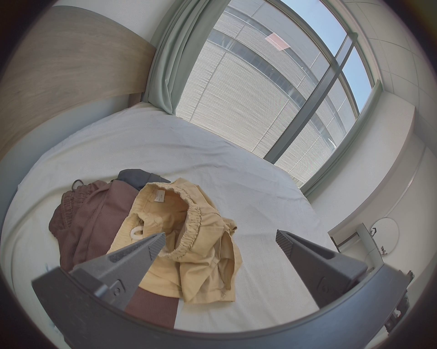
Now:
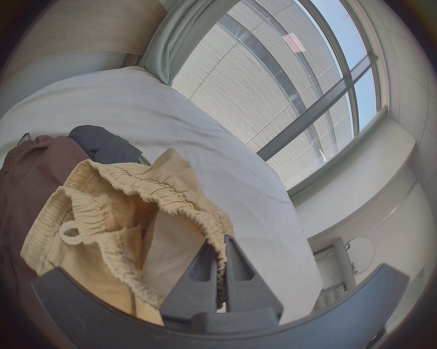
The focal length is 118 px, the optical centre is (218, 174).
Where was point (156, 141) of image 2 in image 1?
[177, 170]
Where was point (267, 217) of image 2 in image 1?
[277, 216]
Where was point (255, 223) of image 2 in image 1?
[265, 221]
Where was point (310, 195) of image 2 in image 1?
[325, 187]
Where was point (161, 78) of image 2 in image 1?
[166, 110]
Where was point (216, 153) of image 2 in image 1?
[225, 169]
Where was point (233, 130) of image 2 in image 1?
[237, 142]
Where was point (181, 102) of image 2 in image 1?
[187, 128]
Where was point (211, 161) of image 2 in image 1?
[221, 177]
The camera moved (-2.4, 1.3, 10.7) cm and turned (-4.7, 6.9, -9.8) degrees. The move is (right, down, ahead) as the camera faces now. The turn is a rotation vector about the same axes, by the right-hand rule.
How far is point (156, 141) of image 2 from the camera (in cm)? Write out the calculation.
Same point in image 1: (177, 170)
Lens distortion: too large to triangulate
Depth: about 31.7 cm
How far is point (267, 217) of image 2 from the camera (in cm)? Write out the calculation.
Same point in image 1: (277, 216)
Lens distortion: too large to triangulate
Depth: about 53.0 cm
